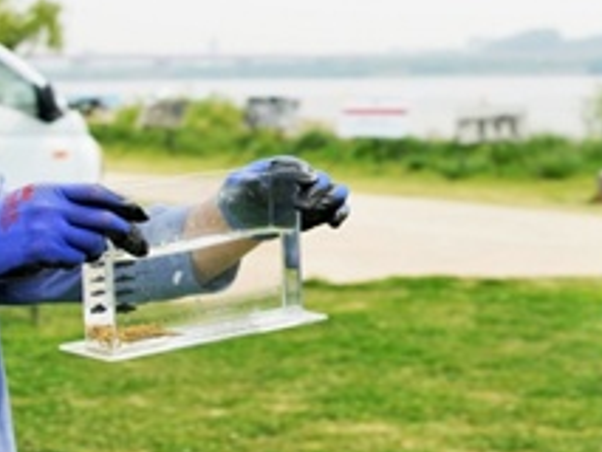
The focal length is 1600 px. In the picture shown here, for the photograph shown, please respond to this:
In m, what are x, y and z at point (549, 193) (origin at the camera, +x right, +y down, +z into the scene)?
(2.89, -0.38, 18.52)

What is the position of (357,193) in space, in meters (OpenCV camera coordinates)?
(0.66, -0.38, 18.76)

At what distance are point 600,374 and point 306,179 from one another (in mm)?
5705

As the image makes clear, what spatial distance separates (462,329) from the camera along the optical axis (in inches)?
351

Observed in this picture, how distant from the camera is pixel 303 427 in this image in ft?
21.5

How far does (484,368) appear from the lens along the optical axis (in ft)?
25.5

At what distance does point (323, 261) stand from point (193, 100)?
1608 cm

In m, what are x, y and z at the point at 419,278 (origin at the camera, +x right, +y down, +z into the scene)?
(0.82, 0.36, 11.04)

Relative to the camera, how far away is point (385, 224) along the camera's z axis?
49.6ft

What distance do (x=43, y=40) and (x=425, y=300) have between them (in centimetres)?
2006

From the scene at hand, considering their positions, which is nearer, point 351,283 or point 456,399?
point 456,399

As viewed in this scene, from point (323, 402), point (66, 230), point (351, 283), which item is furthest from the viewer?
point (351, 283)

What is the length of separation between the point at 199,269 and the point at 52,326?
7413 millimetres

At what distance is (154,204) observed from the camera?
7.28 feet

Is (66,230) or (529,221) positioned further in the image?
(529,221)

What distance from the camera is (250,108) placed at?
27.0 meters

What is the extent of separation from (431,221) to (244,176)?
1333 cm

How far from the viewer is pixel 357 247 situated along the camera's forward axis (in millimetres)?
13251

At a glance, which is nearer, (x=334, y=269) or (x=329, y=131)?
(x=334, y=269)

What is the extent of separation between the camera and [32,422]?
6675 mm

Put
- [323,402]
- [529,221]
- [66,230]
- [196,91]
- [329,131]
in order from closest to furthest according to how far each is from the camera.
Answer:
[66,230]
[323,402]
[529,221]
[329,131]
[196,91]

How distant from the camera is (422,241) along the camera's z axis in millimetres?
13767

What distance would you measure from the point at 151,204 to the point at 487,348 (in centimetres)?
627
